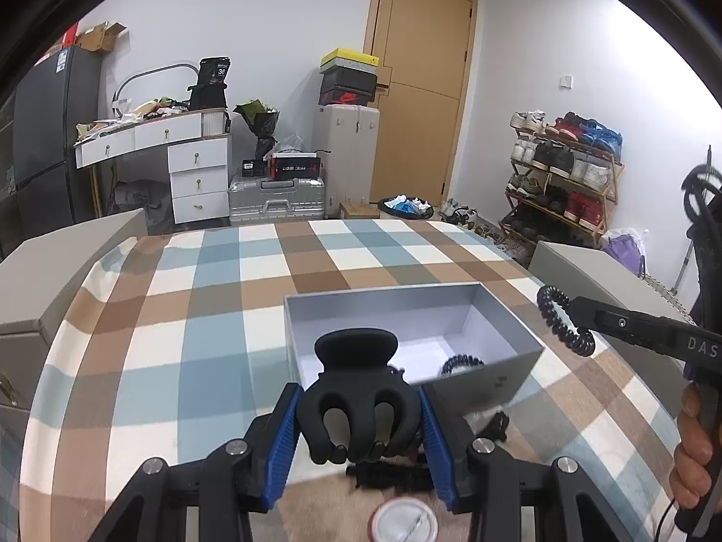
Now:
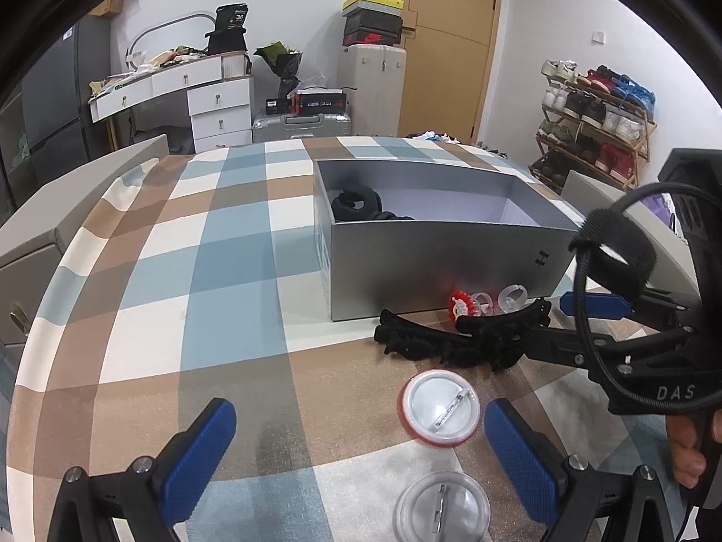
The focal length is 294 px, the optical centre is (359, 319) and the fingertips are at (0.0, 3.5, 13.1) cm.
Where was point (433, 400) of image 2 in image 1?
[397, 524]
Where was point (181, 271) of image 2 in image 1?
[165, 392]
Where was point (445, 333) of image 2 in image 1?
[408, 467]
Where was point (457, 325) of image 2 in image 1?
[418, 458]
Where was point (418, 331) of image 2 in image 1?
[383, 469]
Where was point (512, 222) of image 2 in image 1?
[474, 339]
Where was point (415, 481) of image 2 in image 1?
out of view
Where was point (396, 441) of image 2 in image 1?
out of view
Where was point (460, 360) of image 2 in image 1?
[421, 486]
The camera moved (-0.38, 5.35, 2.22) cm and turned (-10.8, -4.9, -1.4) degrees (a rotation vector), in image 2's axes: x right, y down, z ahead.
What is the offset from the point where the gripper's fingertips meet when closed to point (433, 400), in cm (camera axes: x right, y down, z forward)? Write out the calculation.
Match in image 1: (397, 524)
Lens distortion: too large to triangulate
Depth ≈ 13.8 cm
Right of the camera ≈ 3.6 cm
Down from the camera ≈ 4.0 cm
Offset = (right, down, depth) - fingertips = (3.6, 4.0, 13.8) - (0.0, 3.5, 13.1) = (3.6, 0.5, 0.7) cm
Is that point where the fingertips would close? maybe
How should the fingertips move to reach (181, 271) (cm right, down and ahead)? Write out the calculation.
Match in image 1: (165, 392)
Lens distortion: too large to triangulate
Depth ≈ 19.1 cm
Right of the camera ≈ -13.6 cm
Down from the camera ≈ -3.6 cm
Offset = (right, down, depth) - fingertips = (-13.6, -3.6, 19.1) - (0.0, 3.5, 13.1) = (-13.6, -7.1, 6.0) cm
Is that point where the fingertips would close? no
